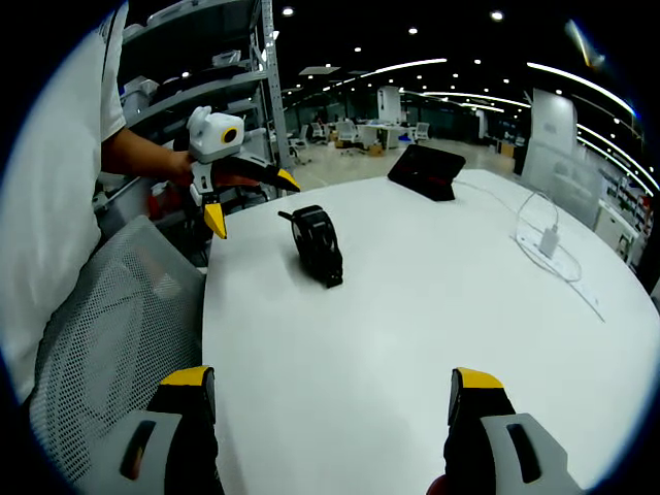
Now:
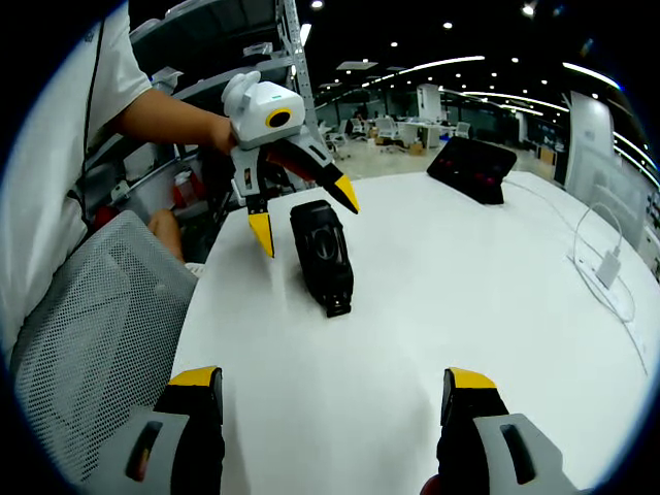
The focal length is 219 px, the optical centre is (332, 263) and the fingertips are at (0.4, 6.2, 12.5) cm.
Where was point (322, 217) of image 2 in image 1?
[319, 217]
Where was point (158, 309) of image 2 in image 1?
[175, 303]
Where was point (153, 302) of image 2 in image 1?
[170, 296]
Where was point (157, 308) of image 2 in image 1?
[174, 302]
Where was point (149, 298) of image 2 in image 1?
[166, 293]
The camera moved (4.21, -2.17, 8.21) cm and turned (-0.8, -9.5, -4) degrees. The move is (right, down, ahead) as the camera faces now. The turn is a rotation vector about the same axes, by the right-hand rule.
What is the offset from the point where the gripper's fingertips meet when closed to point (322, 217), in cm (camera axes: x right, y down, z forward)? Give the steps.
Match in image 1: (319, 217)
Lens distortion: small
With the camera's turn undone = (319, 217) rotated by (0.8, 9.5, 4) degrees = (359, 214)
Parallax in x = 359 - 322 = 37 px
Pixels from centre = 359 - 332 = 27 px
Depth = (focal length * move right - pixels from centre * move ahead) / parallax = (219 * 4.21 - 27 * 8.21) / 37 = (921.99 - 221.67) / 37 = 700.32 / 37 = 18.9 cm
Right of the camera = (x - centre x) * depth / focal length = (322 - 332) * 18.9 / 219 = -0.9 cm
Down from the camera = (y - centre y) * depth / focal length = (217 - 263) * 18.9 / 219 = -4.0 cm
Offset = (right, down, depth) - fingertips = (-0.9, -4.0, 18.9) - (0.4, 6.2, 12.5) = (-1.3, -10.2, 6.4) cm
If I closed now, would that point be between the fingertips? no
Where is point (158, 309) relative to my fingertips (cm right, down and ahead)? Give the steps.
Match in image 1: (175, 303)
Lens distortion: too large to triangulate
Depth by eye ~ 21.8 cm
Right of the camera ~ -23.2 cm
Down from the camera ~ 6.2 cm
Offset = (right, down, depth) - fingertips = (-23.2, 6.2, 21.8) - (0.4, 6.2, 12.5) = (-23.6, 0.0, 9.3) cm
If I closed now, would that point be between the fingertips? no
